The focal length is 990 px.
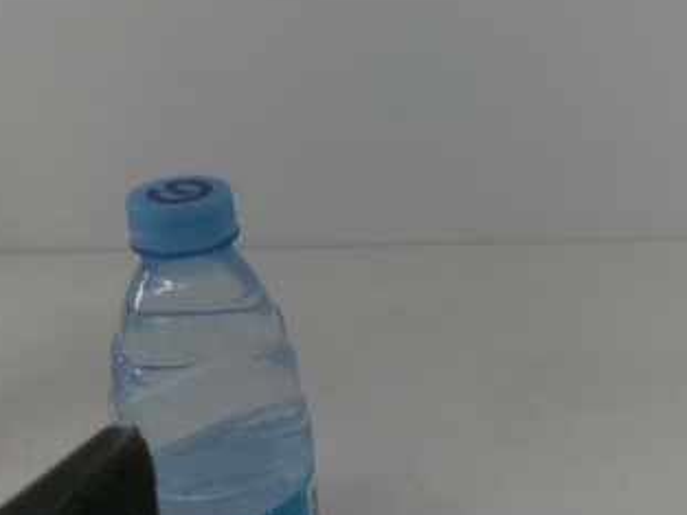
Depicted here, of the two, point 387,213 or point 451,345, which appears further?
point 387,213

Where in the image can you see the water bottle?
[214, 415]

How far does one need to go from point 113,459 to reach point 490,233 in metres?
0.564

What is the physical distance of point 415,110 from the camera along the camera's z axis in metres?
0.624

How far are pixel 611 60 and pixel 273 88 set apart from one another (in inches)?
8.29

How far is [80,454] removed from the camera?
10.8 cm

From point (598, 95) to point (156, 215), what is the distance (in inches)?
15.26

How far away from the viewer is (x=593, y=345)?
523 millimetres

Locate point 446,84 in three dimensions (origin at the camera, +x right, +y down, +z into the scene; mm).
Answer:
(65, -109, 616)

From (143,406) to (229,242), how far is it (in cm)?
5.7

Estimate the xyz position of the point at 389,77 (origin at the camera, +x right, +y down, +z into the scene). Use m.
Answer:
(0.029, -0.113, 0.617)

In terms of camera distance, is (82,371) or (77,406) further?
(82,371)

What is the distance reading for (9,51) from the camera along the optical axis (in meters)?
0.630

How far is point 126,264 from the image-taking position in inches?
25.99

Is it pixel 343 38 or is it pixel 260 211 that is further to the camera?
pixel 260 211

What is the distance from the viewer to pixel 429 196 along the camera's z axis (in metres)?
0.649

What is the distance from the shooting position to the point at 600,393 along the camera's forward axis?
1.572 feet

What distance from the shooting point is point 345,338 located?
54.7 centimetres
